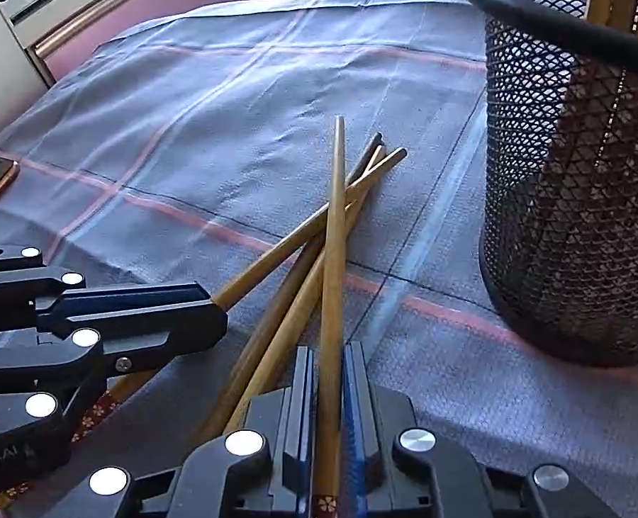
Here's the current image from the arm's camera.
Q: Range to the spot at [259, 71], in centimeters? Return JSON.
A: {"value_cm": 25.7}
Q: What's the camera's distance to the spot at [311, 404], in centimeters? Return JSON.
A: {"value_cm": 9.4}
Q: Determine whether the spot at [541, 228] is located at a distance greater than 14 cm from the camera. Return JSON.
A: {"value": false}
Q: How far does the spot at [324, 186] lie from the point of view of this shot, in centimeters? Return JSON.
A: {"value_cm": 17.7}
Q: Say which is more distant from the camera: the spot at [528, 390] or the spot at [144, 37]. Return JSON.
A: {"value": "spot at [144, 37]"}
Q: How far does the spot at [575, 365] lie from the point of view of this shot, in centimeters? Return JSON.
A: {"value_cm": 10.7}
